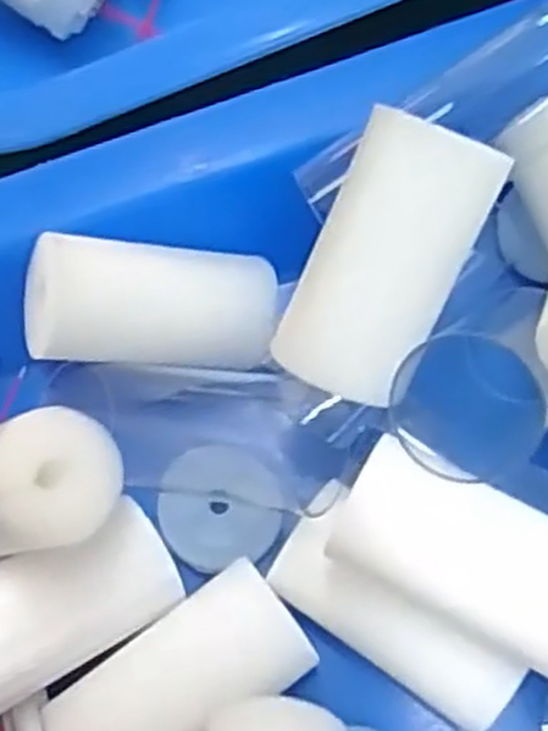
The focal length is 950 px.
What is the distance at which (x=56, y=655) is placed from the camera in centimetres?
14.2

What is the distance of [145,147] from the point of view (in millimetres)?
162

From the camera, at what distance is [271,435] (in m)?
0.157

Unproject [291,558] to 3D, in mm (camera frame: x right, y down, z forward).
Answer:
(2, 30, 149)

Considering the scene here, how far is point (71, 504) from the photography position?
135mm

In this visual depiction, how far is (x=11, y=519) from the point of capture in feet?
0.429

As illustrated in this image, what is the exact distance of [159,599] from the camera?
150mm

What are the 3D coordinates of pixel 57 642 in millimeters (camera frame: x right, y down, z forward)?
(-33, 42, 142)

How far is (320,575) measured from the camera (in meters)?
0.149

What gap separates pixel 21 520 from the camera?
0.131 meters

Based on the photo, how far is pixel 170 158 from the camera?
0.161 meters

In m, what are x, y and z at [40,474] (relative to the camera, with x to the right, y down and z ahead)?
(-0.033, 0.015, 0.132)
